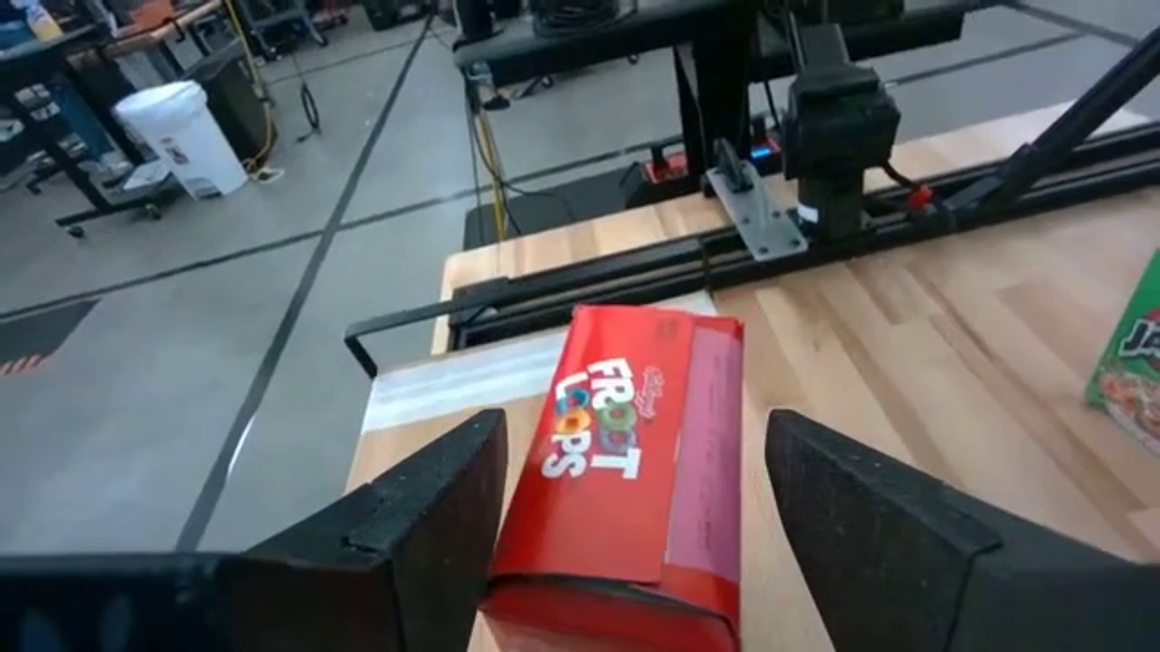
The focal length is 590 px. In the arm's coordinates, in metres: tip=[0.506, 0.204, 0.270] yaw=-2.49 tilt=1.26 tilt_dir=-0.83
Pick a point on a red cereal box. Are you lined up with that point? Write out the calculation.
Red cereal box: at (613, 578)
Spot straight below the gripper: (639, 433)
Error right in the picture ≈ -0.006 m
Error up in the picture ≈ -0.027 m
Picture right, in the arm's axes = (cos(yaw), sin(yaw)) = (cos(-2.49), sin(-2.49)) = (-0.795, -0.606)
Picture up, in the arm's axes = (-sin(yaw), cos(yaw)) = (0.606, -0.795)
Move = error right * picture right + error up * picture up = -0.006 * (-0.795, -0.606) + (-0.027) * (0.606, -0.795) = (-0.012, 0.025) m
Target = tip + move = (0.506, 0.204) + (-0.012, 0.025) = (0.494, 0.229) m
Length of the move = sqrt((-0.012)^2 + 0.025^2) = 0.028 m
Lined up (within 0.02 m)? 0.028 >= 0.02, so no
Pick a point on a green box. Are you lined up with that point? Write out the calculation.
Green box: at (1126, 379)
Spot straight below the gripper: (639, 433)
Error right in the picture ≈ 0.263 m
Error up in the picture ≈ 0.185 m
Picture right, in the arm's axes = (cos(yaw), sin(yaw)) = (cos(-2.49), sin(-2.49)) = (-0.795, -0.606)
Picture up, in the arm's axes = (-sin(yaw), cos(yaw)) = (0.606, -0.795)
Move = error right * picture right + error up * picture up = 0.263 * (-0.795, -0.606) + 0.185 * (0.606, -0.795) = (-0.097, -0.306) m
Target = tip + move = (0.506, 0.204) + (-0.097, -0.306) = (0.409, -0.102) m
Length of the move = sqrt((-0.097)^2 + (-0.306)^2) = 0.321 m
Lined up (within 0.02 m)? 0.321 >= 0.02, so no
